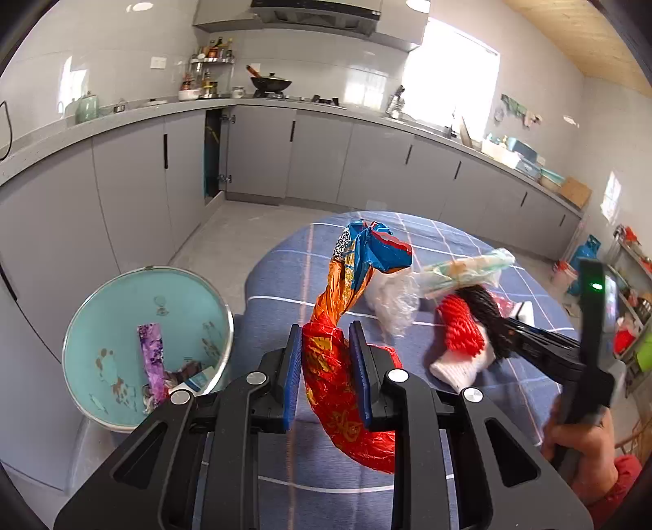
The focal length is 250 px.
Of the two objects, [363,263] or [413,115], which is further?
[413,115]

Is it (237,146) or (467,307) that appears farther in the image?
(237,146)

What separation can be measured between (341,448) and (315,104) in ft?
5.617

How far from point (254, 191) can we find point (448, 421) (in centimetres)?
188.0

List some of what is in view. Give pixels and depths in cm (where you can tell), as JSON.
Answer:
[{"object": "blue band", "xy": [197, 378]}, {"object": "bright window", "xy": [447, 76]}, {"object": "purple wrapper", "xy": [151, 359], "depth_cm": 29.3}, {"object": "wok", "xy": [271, 82], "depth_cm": 140.9}, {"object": "red-orange wrapper", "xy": [339, 391], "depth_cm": 10.1}]

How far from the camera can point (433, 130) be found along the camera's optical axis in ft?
6.262

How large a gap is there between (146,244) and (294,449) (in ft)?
3.236

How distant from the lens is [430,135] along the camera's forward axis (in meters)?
1.471

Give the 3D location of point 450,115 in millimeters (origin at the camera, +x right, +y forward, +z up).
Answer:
(1180, 1806, 1406)

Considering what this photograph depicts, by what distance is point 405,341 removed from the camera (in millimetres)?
258

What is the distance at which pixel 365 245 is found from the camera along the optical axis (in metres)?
0.147

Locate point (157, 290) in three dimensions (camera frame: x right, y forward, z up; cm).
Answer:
(-23.5, 30.1, -3.3)

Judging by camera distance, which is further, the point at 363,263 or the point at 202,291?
the point at 202,291

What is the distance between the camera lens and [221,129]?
1.457 metres

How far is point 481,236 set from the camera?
1970mm

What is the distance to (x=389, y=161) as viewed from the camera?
1.615 m

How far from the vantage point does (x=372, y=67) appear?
5.296ft

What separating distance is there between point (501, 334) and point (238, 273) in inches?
45.22
